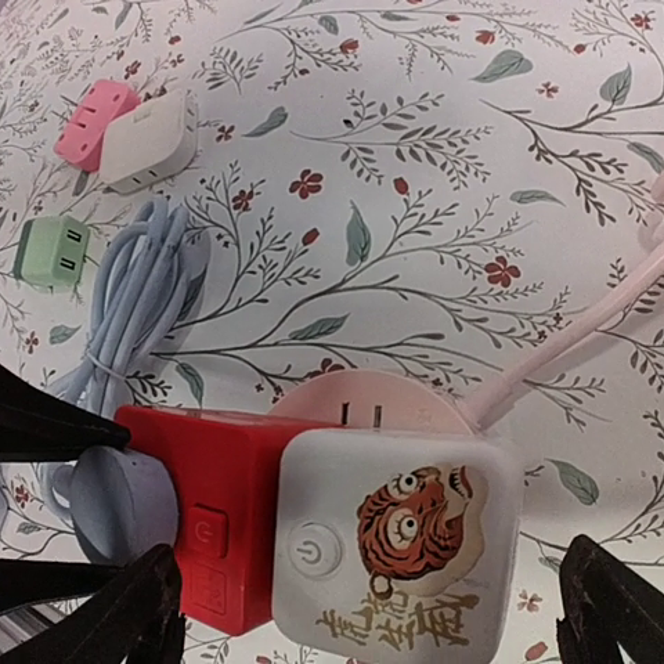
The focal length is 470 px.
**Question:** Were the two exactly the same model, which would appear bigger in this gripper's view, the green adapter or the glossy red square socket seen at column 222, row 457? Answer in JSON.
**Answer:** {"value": "the glossy red square socket"}

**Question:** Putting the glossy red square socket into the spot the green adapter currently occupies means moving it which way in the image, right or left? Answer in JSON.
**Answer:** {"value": "left"}

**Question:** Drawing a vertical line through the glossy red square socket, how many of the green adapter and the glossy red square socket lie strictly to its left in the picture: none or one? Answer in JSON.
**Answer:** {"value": "one"}

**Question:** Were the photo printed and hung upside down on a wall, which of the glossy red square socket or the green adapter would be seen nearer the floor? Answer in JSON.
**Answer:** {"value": "the green adapter"}

